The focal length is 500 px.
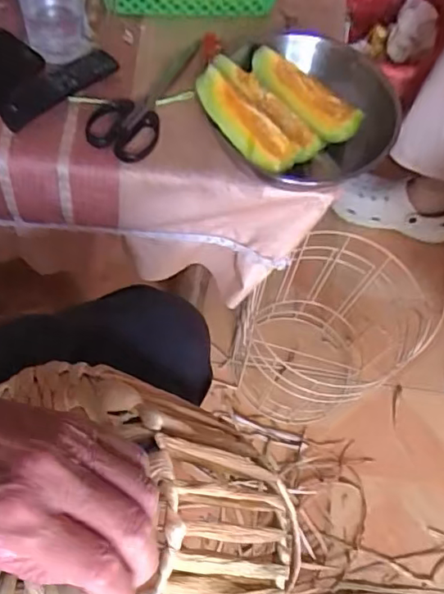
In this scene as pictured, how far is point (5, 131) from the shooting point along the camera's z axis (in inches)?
23.57

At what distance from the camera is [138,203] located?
0.63 m

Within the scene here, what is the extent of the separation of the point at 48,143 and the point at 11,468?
0.47 metres

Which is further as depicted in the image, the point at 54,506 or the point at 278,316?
the point at 278,316

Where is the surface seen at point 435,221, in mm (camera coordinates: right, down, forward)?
(403, -115, 1169)

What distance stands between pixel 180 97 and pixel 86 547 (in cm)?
56.7

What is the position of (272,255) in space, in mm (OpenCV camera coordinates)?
(53, -36, 678)

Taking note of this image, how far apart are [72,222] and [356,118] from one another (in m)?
0.33

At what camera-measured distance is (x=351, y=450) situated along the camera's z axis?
919mm

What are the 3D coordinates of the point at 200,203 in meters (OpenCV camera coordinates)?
(-0.033, -0.092, 0.634)

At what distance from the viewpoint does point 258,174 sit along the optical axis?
0.60 meters

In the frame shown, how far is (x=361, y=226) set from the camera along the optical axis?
47.04 inches

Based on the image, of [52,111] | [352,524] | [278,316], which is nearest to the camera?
[52,111]

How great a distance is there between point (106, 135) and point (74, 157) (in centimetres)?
4.3

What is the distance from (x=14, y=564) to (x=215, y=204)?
18.98 inches

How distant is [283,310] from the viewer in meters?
1.03

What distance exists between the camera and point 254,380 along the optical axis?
2.918 feet

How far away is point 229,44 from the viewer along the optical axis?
70.5 cm

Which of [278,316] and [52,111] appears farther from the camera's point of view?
[278,316]

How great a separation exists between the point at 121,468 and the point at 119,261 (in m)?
0.52

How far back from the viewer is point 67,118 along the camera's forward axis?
61.6 centimetres

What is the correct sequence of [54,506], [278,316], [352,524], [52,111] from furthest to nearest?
[278,316]
[352,524]
[52,111]
[54,506]

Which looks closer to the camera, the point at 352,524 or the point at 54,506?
the point at 54,506
